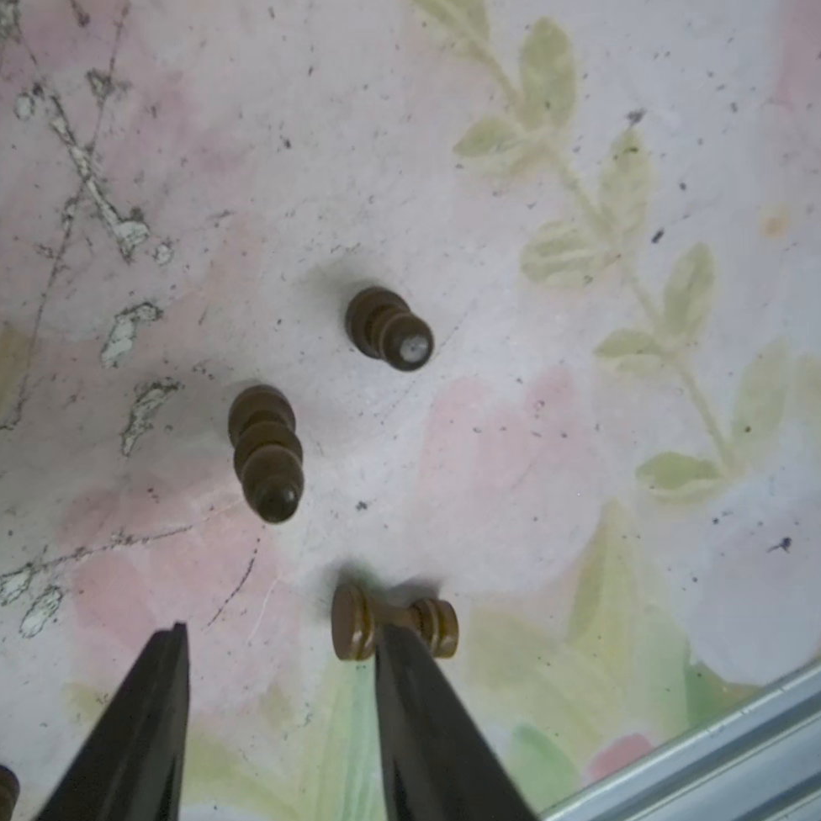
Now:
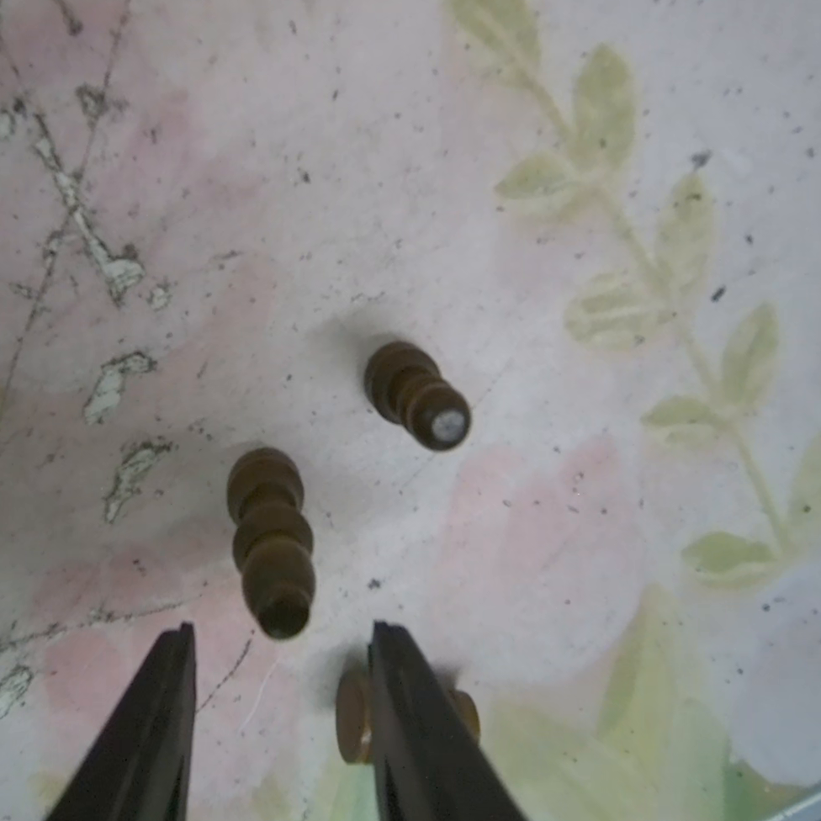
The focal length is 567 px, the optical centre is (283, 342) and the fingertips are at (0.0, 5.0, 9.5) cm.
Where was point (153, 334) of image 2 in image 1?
[159, 286]
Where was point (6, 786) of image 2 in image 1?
[42, 695]
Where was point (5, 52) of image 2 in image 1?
[24, 43]
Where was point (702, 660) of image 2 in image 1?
[660, 570]
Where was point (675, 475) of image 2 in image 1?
[626, 401]
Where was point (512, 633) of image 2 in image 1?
[487, 548]
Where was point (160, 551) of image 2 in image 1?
[171, 480]
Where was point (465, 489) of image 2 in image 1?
[439, 418]
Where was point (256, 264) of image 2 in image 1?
[247, 221]
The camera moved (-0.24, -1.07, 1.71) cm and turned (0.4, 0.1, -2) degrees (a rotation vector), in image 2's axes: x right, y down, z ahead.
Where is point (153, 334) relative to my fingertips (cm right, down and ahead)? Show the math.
Match in image 1: (159, 286)
Lens distortion: small, but non-square pixels can throw off triangulation
Depth ≈ 11.6 cm
Right of the camera = (x − centre x) × depth / focal length = (153 − 283) × 11.6 / 567 = -2.7 cm
Down from the camera = (y − centre y) × depth / focal length = (334 − 342) × 11.6 / 567 = -0.2 cm
From the fingertips = (right, down, depth) − fingertips = (-2.7, -0.2, 11.6) − (0.0, 5.0, 9.5) = (-2.7, -5.2, 2.1) cm
Between the fingers? no
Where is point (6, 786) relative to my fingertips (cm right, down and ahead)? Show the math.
Match in image 1: (42, 695)
Lens distortion: small
Corrected for the turn = (42, 695) rotated by (-0.4, -0.1, 2) degrees = (27, 692)
Disparity in y = 692 − 786 = -94 px
Pixels from centre = 692 − 342 = 350 px
Depth = (focal length × move down − pixels from centre × move ahead) / disparity = (567 × (-1.07) − 350 × 1.71) / (-94) = (-606.69 − 598.5) / (-94) = -1205.19 / (-94) = 12.8 cm
Right of the camera ≈ -6.3 cm
Down from the camera ≈ 9.4 cm
From the fingertips = (right, down, depth) − fingertips = (-6.3, 9.4, 12.8) − (0.0, 5.0, 9.5) = (-6.3, 4.4, 3.3) cm
Between the fingers? no
